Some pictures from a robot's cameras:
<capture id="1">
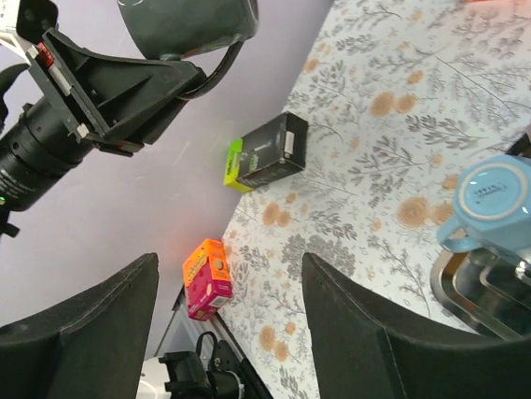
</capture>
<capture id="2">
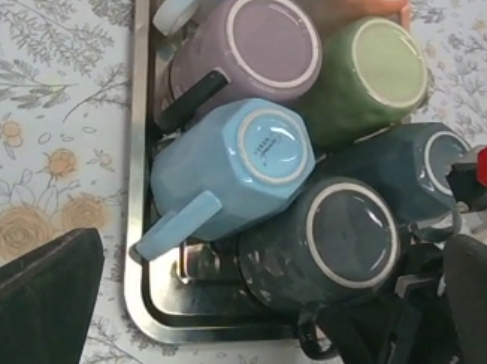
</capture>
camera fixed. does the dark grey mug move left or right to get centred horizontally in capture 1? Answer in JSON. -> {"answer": "right"}
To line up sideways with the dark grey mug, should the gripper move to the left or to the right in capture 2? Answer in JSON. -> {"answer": "right"}
